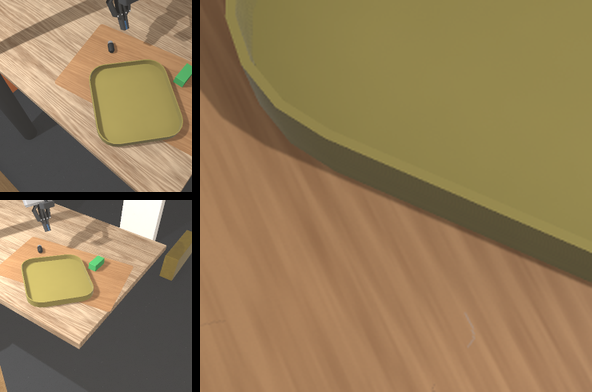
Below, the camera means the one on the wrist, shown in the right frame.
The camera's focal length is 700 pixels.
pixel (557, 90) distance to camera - 24 centimeters
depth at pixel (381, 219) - 23 centimeters
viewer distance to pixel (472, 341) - 21 centimeters
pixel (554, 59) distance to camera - 24 centimeters
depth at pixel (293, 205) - 23 centimeters
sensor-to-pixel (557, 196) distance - 22 centimeters
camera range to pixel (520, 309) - 21 centimeters
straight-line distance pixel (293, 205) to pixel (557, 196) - 9 centimeters
